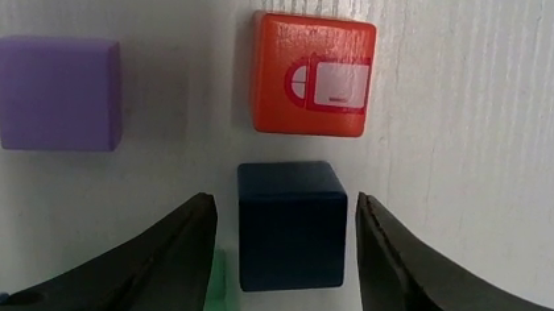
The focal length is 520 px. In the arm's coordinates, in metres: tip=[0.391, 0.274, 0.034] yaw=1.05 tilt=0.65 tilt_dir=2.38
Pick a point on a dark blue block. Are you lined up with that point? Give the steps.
Dark blue block: pixel (293, 202)
Spot straight below the gripper: (284, 207)
Offset right in the image ≈ 0.002 m
Offset up in the image ≈ 0.005 m
Image right, in the arm's axes = (cos(yaw), sin(yaw)) = (cos(1.05), sin(1.05)) = (0.498, 0.867)
Image up, in the arm's axes = (-sin(yaw), cos(yaw)) = (-0.867, 0.498)
Move = offset right × image right + offset up × image up = 0.002 × (0.498, 0.867) + 0.005 × (-0.867, 0.498) = (-0.003, 0.004) m
Target = tip + move = (0.391, 0.274) + (-0.003, 0.004) = (0.388, 0.278) m
Distance to move = √((-0.003)² + 0.004²) = 0.005 m
Lined up (within 0.02 m)? 0.005 < 0.02, so yes
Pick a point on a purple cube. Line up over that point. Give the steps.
Purple cube: pixel (58, 83)
Spot straight below the gripper: (284, 207)
Offset right in the image ≈ -0.059 m
Offset up in the image ≈ 0.036 m
Image right, in the arm's axes = (cos(yaw), sin(yaw)) = (cos(1.05), sin(1.05)) = (0.498, 0.867)
Image up, in the arm's axes = (-sin(yaw), cos(yaw)) = (-0.867, 0.498)
Move = offset right × image right + offset up × image up = -0.059 × (0.498, 0.867) + 0.036 × (-0.867, 0.498) = (-0.061, -0.033) m
Target = tip + move = (0.391, 0.274) + (-0.061, -0.033) = (0.330, 0.241) m
Distance to move = √((-0.061)² + (-0.033)²) = 0.069 m
Already lined up (within 0.02 m)? 0.069 ≥ 0.02, so no
